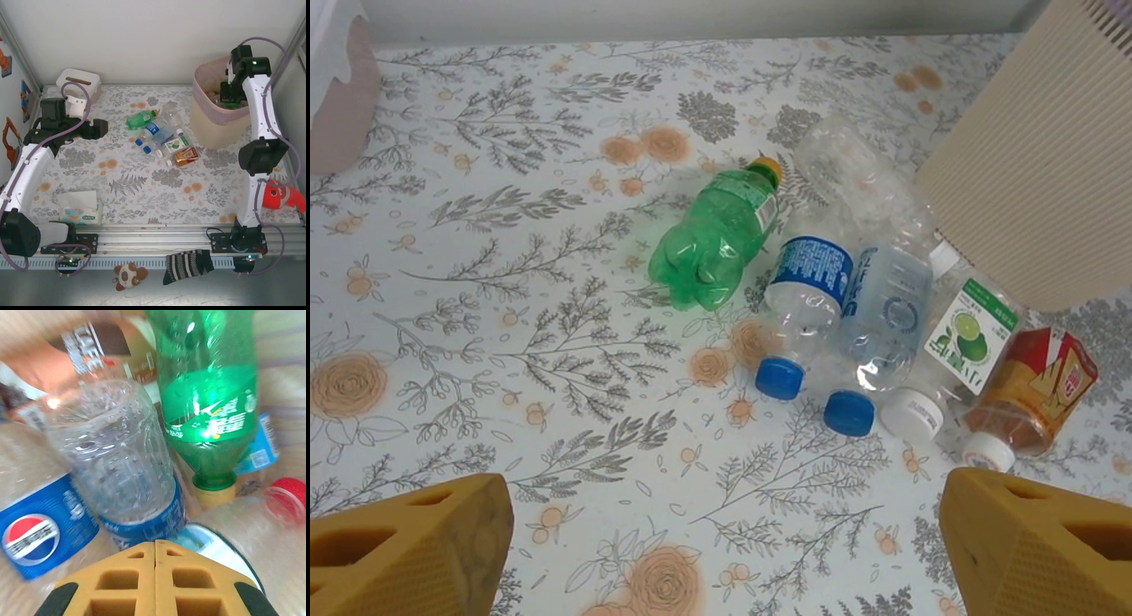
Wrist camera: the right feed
Q1. What is the separation between the fingertips and the amber bottle at (1037, 391)?
A: 744 mm
B: 352 mm
C: 166 mm
A1. B

Q2. does the tool need to go right to center on the lime-label bottle at (958, 347)
A: Yes
B: No
A2. A

Q3. How far do the arm's fingertips sit from the green bottle at (719, 238)?
A: 382 mm
B: 250 mm
A3. B

Q4. How far does the TCP still need to travel forward to reach the level of the lime-label bottle at (958, 347)?
A: 76 mm
B: 485 mm
C: 141 mm
D: 262 mm
A4. D

